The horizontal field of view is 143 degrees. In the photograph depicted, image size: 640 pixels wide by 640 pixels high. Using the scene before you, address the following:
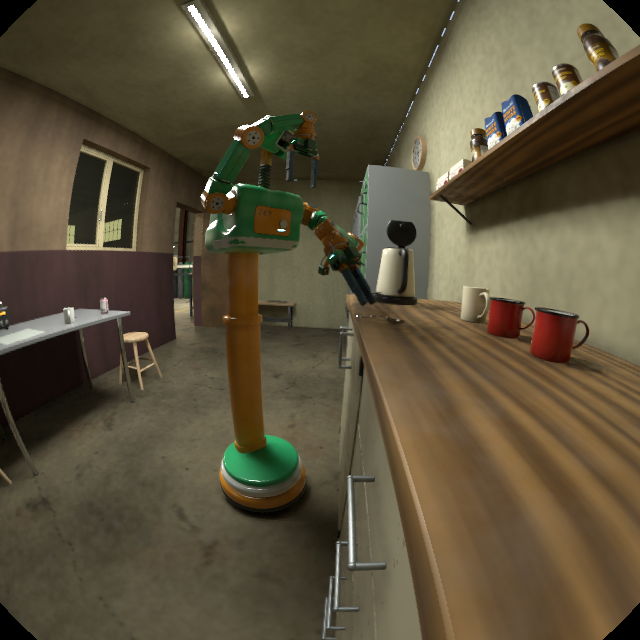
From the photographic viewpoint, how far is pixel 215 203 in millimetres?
654

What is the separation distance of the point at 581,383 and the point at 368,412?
354mm

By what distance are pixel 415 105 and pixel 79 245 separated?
339.5 centimetres

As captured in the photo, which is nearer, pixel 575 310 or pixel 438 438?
pixel 438 438

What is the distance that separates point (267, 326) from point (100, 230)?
319.3cm

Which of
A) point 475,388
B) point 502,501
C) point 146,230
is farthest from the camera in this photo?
point 146,230

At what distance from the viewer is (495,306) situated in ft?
1.518

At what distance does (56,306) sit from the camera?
1380 mm

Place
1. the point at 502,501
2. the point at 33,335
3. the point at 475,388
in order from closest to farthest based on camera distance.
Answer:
the point at 502,501 → the point at 475,388 → the point at 33,335

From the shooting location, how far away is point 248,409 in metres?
1.031

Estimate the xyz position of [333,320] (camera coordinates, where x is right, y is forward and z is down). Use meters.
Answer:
(0.242, 4.617, 0.009)

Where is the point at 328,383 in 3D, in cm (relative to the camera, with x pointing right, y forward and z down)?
(7.9, 234.0, 59.0)

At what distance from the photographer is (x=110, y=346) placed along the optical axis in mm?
2111

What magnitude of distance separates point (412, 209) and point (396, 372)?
5.383 feet

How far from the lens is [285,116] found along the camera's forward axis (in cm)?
60.0

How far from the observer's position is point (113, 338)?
85.03 inches

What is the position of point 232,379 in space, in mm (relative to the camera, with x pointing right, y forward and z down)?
(-353, 980, 240)

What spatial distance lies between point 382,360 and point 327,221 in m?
0.454

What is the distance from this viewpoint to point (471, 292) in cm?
60.3

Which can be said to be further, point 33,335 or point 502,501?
point 33,335

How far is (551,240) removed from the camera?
1.714 ft

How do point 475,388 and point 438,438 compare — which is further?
point 475,388

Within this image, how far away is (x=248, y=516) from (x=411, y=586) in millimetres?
1081
